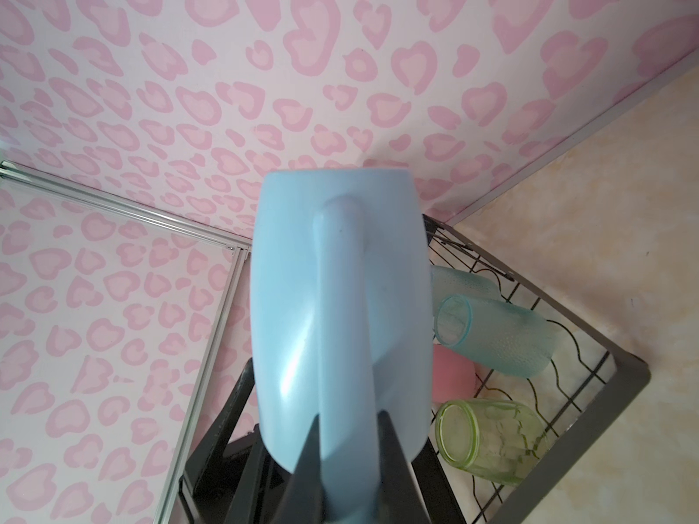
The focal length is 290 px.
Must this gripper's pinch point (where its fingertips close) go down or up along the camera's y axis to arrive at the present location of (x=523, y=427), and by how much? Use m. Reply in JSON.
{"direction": "down", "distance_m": 0.110}

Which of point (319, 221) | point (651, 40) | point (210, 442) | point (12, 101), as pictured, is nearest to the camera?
point (319, 221)

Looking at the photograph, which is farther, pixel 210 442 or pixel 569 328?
pixel 569 328

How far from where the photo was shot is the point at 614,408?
0.26 m

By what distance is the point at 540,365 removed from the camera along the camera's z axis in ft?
1.08

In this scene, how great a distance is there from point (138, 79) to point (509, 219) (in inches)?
24.85

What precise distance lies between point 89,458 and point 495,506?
2.549 feet

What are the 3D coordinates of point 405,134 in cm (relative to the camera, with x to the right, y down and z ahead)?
(9.0, -19.4, 47.8)

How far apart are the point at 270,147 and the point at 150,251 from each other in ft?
1.57

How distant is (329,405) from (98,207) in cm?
95.0

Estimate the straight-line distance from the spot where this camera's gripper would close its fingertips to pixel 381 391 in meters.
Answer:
0.02

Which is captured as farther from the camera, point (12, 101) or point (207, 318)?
point (207, 318)

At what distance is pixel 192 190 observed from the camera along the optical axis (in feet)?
2.31

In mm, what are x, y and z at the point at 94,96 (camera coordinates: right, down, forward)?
(-446, -271, 511)

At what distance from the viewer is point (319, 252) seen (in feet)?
0.28

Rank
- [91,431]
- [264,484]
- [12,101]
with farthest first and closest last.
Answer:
1. [91,431]
2. [12,101]
3. [264,484]

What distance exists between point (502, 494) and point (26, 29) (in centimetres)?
87.3

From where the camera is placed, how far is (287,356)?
0.10 m

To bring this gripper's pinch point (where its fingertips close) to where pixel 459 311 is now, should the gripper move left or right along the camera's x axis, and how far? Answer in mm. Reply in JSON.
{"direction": "right", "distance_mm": 123}

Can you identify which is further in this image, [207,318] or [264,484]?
[207,318]

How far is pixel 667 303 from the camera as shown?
273 mm

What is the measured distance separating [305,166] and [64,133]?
0.50 m

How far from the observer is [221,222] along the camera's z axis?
80.5cm

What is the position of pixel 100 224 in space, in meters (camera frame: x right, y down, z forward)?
(-0.640, -0.090, 0.749)

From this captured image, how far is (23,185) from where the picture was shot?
707 millimetres

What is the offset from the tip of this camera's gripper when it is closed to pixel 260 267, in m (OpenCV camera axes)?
(-0.029, -0.049, 0.004)

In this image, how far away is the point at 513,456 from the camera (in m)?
0.29
